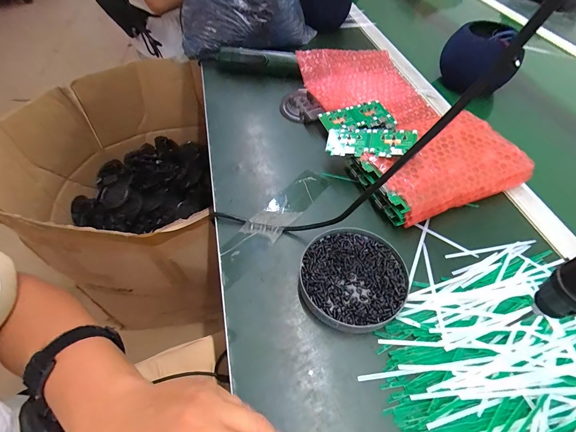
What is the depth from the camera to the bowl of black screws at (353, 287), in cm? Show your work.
Opposite edges: (299, 280), (409, 280)
True size across the view ≈ 11.9 cm
Size in pixels = 409 - 299 = 110 px
Focal length ≈ 300 px
Distance from the camera = focal length · true size / size in pixels = 300 · 11.9 / 110 = 32.5 cm
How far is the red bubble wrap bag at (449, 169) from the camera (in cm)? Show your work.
Opposite edges: (405, 227), (504, 137)
True size across the view ≈ 18.5 cm
Size in pixels = √((504 - 405)² + (227 - 137)²) = 134 px
Distance from the camera = focal length · true size / size in pixels = 300 · 18.5 / 134 = 41.4 cm
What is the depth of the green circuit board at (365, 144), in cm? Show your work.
Opposite edges: (326, 140), (415, 143)
True size across the view ≈ 12.0 cm
Size in pixels = √((415 - 326)² + (143 - 140)²) = 89 px
Distance from the camera = focal length · true size / size in pixels = 300 · 12.0 / 89 = 40.4 cm
